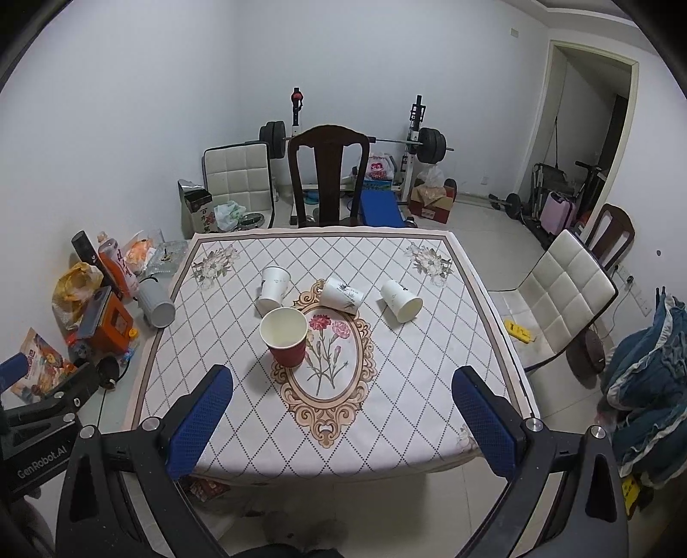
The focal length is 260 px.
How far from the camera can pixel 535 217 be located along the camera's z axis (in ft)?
7.82

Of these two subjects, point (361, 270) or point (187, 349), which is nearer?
point (187, 349)

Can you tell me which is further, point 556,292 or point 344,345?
point 556,292

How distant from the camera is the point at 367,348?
568 mm

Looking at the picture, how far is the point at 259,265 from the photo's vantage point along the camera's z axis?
2.404ft

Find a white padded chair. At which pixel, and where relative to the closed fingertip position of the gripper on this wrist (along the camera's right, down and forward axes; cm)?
(563,295), offset (95.8, -1.7, 71.7)

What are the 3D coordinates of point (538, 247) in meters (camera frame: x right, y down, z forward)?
(2.096, -0.463, 2.211)

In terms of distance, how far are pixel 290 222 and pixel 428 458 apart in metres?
2.06

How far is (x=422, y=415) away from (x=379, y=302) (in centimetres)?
29.7

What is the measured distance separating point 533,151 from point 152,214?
3.52 meters

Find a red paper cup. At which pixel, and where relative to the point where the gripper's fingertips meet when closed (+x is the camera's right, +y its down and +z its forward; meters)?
(285, 337), offset (-0.102, 0.047, 0.335)

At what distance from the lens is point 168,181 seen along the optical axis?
95.6 centimetres

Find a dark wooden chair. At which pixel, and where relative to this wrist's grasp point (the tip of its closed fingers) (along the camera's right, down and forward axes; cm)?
[328, 171], offset (-7.1, -67.5, 117.8)

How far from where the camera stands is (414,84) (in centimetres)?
173.9

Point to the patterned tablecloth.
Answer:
(408, 365)

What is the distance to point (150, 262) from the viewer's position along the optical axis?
0.70 m

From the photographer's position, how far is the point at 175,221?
3.559ft

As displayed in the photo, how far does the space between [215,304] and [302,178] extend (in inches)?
83.96

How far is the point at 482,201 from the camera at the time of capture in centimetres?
269.4

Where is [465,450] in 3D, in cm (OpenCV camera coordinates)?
(24.4, 31.4, 41.0)

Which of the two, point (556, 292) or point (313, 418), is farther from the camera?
point (556, 292)
